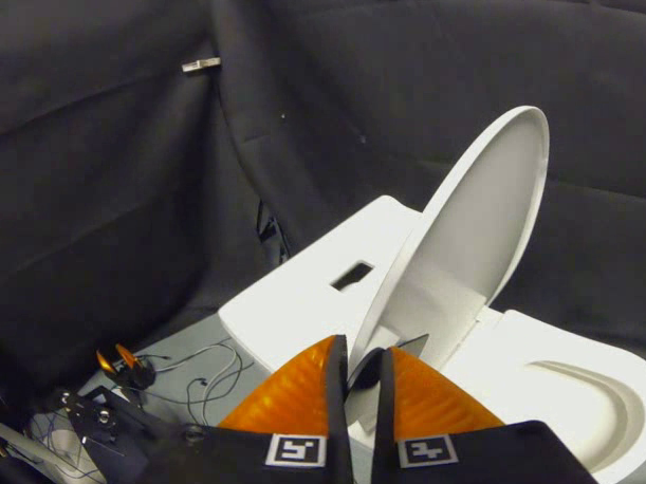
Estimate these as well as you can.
Query: For point (106, 143) and point (576, 338), which is farther from the camera?
Result: Point (106, 143)
Query: How far does the camera sit from point (306, 239)? Answer in inches. No need to be exact.
Result: Approx. 51in
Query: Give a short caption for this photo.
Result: A gripper with orange fingers reaches toward a white toilet in front of dark fabric.
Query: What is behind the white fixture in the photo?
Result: Dark fabric hangs behind it.
Query: Distance of the flat white tank at (313, 290) from the lens? Answer in inches. No need to be exact.
Result: Approx. 19in
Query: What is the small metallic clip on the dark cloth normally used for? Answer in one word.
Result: Fastening
Query: In this picture, how far from the camera is point (624, 215)? Answer in inches. No need to be exact.
Result: Approx. 19in
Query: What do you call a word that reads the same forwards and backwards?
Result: A palindrome
